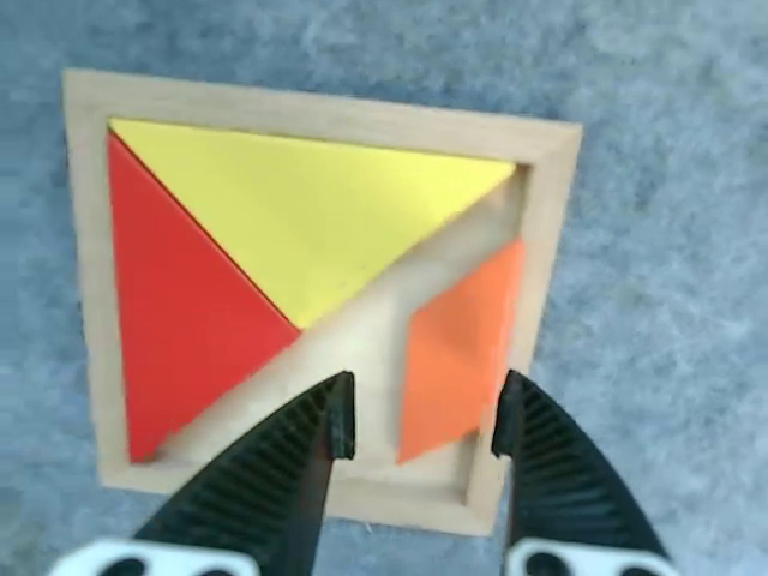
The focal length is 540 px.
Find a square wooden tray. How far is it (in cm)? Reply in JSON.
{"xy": [323, 113], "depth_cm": 12.6}
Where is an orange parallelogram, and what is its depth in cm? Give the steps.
Location: (462, 354)
Edge pixels: (405, 342), (508, 358)
Span in the image = √((508 − 405)² + (358 − 342)²) = 104 px
Actual span ≈ 2.8 cm
Distance from the camera = focal length × actual span / span in the image = 540 × 2.8 / 104 = 14.5 cm
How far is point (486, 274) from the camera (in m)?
0.136
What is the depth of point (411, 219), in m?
0.131
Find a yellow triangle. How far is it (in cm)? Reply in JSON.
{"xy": [313, 216], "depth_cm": 13.2}
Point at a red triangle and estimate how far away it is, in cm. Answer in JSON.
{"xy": [180, 323], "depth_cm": 14.3}
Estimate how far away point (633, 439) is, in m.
0.159
